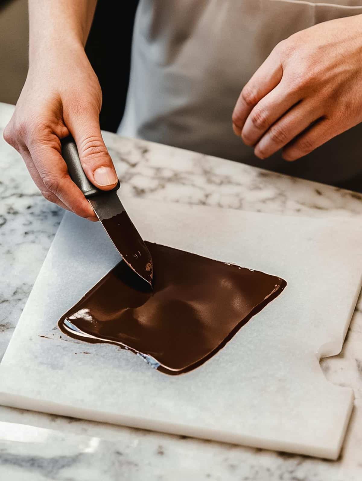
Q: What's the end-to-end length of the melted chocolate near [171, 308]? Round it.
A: About 21 cm
